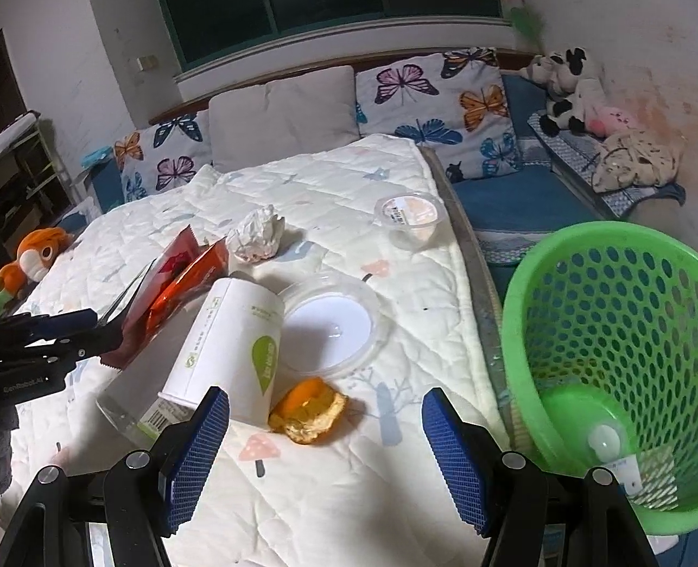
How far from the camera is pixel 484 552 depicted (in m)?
0.12

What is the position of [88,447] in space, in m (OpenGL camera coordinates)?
(-0.225, -0.140, -0.198)

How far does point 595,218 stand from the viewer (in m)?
0.81

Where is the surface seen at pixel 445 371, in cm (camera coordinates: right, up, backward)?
(6.6, -5.8, -21.3)

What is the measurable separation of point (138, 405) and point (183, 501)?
6.18 inches

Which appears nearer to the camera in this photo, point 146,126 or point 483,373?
point 483,373

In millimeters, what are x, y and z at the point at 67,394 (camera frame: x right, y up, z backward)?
(-300, -115, -248)

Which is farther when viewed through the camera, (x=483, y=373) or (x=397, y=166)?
(x=397, y=166)

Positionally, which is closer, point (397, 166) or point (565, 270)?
point (565, 270)

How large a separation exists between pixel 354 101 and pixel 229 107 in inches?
18.91

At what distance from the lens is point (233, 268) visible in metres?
0.35

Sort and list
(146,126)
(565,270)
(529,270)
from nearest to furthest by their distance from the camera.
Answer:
1. (529,270)
2. (565,270)
3. (146,126)

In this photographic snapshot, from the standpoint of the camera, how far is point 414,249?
315 mm

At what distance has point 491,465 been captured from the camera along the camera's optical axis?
0.238 feet

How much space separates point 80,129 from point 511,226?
2.10 m

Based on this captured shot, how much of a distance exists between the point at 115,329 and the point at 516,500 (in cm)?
24.7

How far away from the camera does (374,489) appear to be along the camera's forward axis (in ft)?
0.53

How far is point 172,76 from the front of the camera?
1.64m

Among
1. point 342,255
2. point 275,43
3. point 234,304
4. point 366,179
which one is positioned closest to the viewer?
point 234,304

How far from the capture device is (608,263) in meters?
0.26

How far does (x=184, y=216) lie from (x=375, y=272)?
365mm

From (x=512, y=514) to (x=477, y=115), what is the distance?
122.1 cm

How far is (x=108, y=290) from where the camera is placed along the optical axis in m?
0.39
